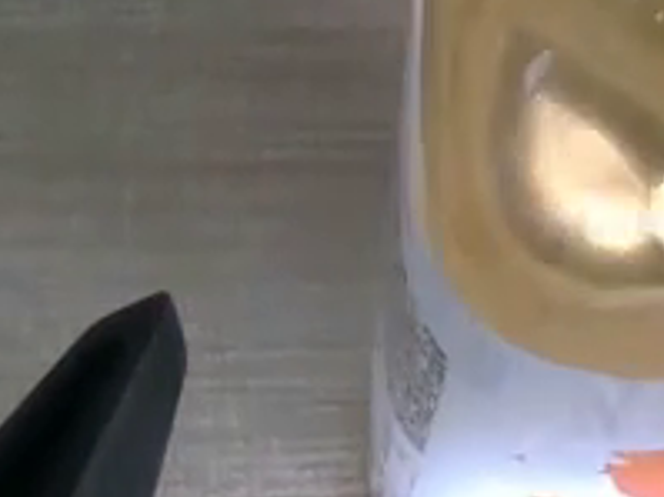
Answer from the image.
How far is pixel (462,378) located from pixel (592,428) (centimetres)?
Roughly 1.4 cm.
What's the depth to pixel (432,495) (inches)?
Around 5.8 in.
